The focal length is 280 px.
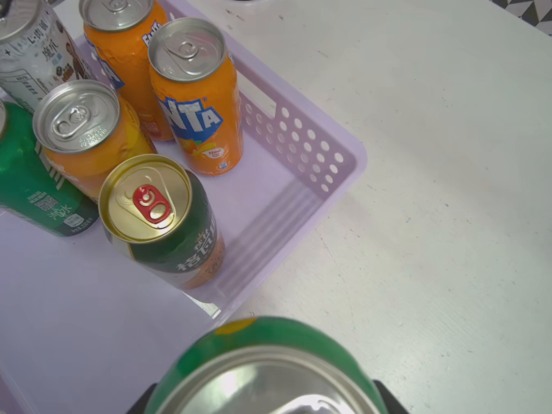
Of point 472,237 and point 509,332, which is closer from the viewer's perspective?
point 509,332

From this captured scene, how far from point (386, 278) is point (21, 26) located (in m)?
0.32

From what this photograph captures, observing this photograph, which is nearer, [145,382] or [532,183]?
[145,382]

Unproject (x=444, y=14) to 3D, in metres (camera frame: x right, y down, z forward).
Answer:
(0.221, -0.238, 0.413)

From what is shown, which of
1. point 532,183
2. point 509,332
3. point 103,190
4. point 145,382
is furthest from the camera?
point 532,183

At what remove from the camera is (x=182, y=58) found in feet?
0.66

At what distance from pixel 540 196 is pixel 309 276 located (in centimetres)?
26.2

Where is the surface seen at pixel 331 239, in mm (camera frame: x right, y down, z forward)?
(55, 32, 282)

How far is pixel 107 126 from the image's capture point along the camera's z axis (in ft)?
0.58

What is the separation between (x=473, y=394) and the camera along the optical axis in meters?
0.24

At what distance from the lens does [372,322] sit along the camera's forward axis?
0.835 feet

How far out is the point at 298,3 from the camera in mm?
407

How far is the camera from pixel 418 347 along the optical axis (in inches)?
9.83

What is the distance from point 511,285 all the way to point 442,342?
3.60 inches

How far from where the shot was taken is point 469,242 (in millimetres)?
292

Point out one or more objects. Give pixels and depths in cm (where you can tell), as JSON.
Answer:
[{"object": "green-and-gold can", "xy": [160, 224], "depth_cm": 15.6}, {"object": "green can", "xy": [261, 340]}]

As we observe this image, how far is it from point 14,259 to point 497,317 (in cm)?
46.4

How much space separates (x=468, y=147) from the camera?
1.100 feet
